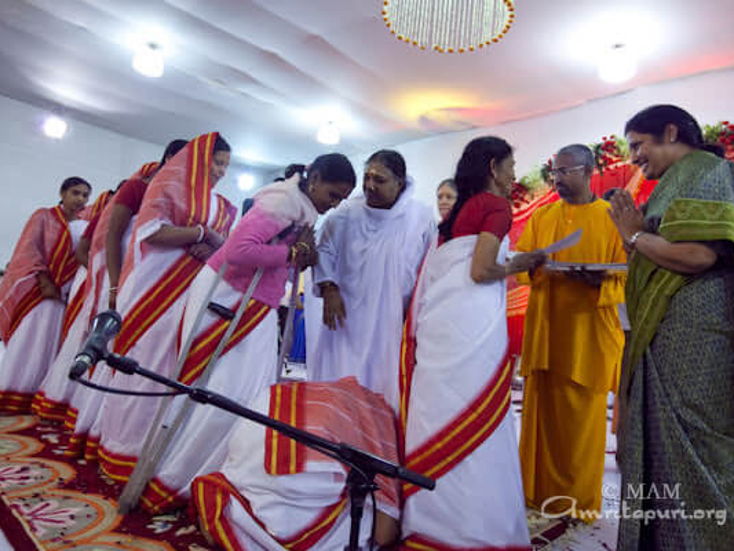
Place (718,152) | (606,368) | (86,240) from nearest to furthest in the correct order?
(718,152)
(606,368)
(86,240)

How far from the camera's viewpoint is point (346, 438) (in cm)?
150

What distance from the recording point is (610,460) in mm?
3065

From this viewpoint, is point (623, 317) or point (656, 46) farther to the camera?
point (656, 46)

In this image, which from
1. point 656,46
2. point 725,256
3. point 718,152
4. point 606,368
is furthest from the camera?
point 656,46

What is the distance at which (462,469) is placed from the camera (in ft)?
4.92

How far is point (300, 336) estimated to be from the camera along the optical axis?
6.79 meters

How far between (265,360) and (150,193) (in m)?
0.93

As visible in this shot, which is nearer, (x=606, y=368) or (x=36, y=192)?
(x=606, y=368)

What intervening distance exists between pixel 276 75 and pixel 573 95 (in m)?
3.52

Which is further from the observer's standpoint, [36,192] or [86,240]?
[36,192]

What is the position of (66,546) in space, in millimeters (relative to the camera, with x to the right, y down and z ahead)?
(-902, 814, 1476)

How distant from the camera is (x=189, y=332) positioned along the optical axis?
195 centimetres

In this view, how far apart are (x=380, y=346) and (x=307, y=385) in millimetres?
616

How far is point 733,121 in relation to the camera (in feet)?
14.9

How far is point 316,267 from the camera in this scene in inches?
91.1

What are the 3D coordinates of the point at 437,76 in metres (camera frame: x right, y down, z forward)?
(0.80, -2.26, 5.45)

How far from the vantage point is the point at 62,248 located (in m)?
3.45

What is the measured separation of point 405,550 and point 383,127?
21.2 feet

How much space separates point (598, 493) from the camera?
2.13 metres

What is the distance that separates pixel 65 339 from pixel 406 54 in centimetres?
407

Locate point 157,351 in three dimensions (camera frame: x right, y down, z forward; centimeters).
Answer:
(-92, 34, 214)

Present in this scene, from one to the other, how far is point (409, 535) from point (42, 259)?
3156mm
